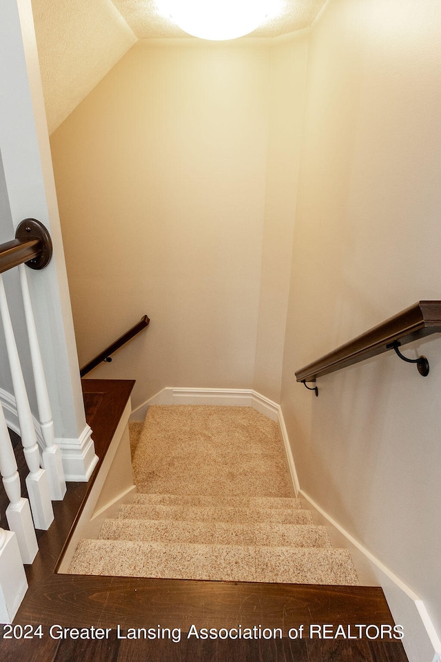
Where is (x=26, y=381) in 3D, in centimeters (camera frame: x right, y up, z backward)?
(-75, -19, -153)

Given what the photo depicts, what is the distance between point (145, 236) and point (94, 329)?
92cm

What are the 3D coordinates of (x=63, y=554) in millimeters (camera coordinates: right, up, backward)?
(-496, -705, -1257)

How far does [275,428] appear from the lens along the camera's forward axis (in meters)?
3.26

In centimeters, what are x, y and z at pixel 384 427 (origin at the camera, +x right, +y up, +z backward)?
(51, -30, -124)

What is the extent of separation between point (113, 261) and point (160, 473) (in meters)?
1.66

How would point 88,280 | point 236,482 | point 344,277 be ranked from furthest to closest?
1. point 88,280
2. point 236,482
3. point 344,277

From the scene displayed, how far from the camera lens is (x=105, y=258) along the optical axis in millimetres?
3168

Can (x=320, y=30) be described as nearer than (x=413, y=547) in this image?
No

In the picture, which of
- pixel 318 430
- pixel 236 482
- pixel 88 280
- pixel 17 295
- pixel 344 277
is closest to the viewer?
pixel 17 295

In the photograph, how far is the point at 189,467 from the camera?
2.83 metres

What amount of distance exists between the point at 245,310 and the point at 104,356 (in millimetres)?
1230

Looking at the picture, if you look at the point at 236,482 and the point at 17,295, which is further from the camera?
the point at 236,482

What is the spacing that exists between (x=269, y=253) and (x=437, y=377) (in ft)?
7.31

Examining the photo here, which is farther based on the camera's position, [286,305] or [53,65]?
[286,305]

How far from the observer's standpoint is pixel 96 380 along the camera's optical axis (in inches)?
93.3

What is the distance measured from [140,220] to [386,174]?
7.02ft

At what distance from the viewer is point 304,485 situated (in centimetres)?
227

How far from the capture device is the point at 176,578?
3.90ft

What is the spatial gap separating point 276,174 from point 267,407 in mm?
1866

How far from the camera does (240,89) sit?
2746mm

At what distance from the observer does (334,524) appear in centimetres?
167

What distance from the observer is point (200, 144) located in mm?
2867
